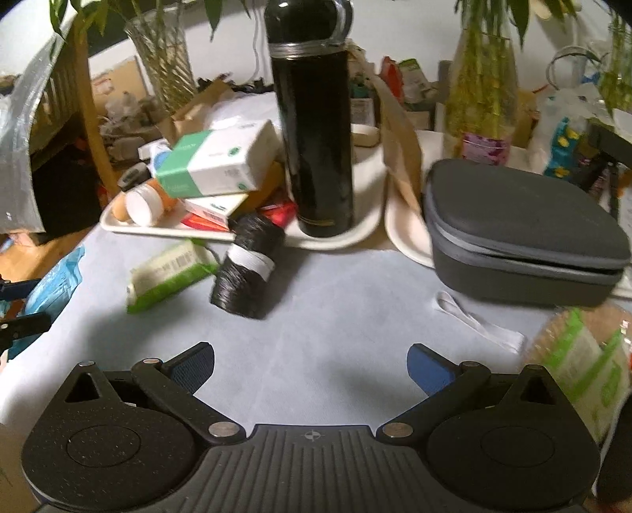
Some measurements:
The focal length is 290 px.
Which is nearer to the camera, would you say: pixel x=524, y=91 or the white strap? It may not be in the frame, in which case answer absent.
The white strap

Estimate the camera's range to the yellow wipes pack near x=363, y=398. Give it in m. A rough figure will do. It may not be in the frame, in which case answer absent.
absent

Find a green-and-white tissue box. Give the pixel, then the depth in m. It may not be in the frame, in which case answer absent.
x=217, y=165, 0.29 m

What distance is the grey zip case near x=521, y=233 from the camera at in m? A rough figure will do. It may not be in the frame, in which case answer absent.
~0.18 m

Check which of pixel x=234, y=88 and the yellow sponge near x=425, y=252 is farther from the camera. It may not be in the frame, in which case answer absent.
absent

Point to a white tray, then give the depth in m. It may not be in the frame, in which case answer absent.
x=171, y=229, 0.34 m

